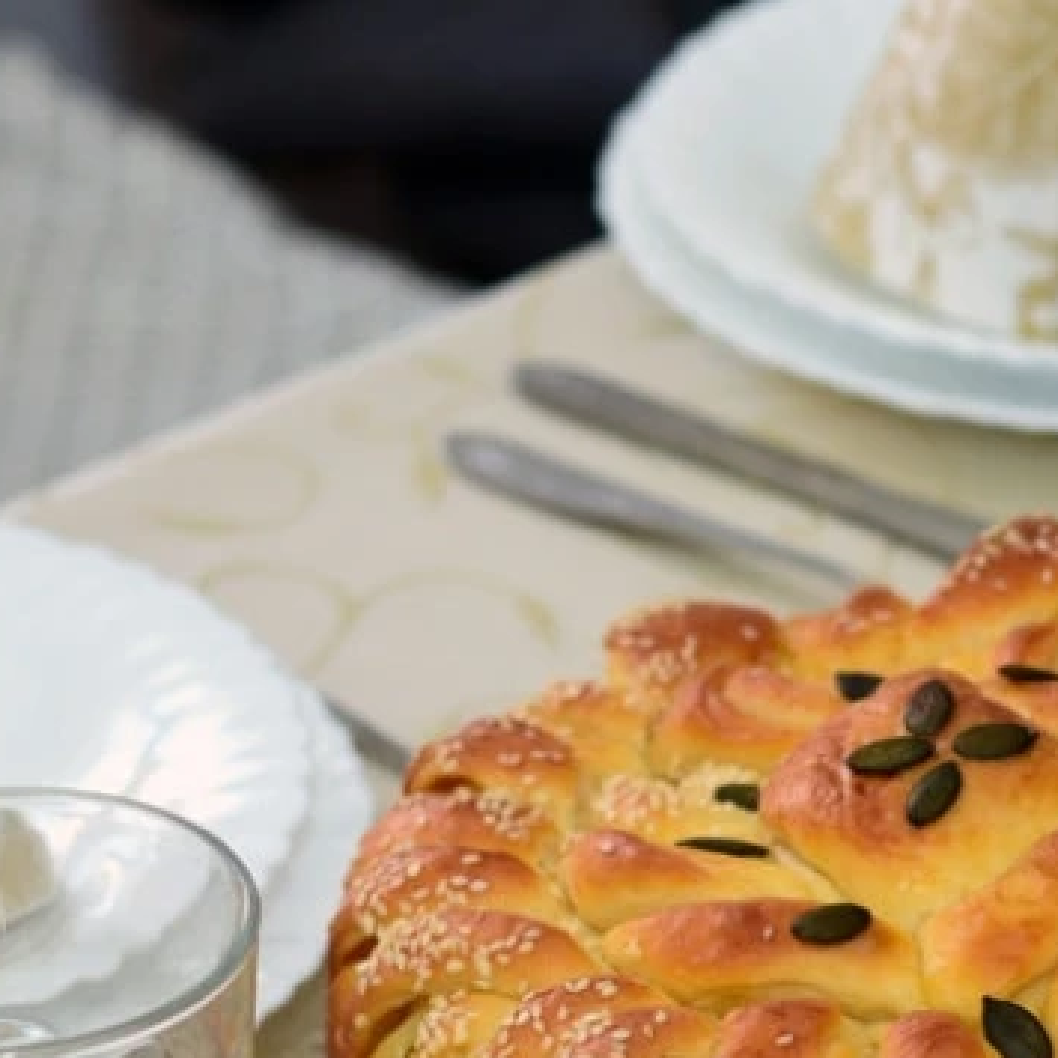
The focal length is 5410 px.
depth of the white ceramic plate at 871,356 (m): 1.30
est. distance the spot at pixel 466,782 to the metal knife at 746,457 (m): 0.26
farther of the spot at pixel 490,529 and the spot at pixel 913,859: spot at pixel 490,529
distance camera to the metal knife at 746,457 (m): 1.28
Euclidean distance the white ceramic plate at 871,356 to the spot at pixel 967,180 (m): 0.05
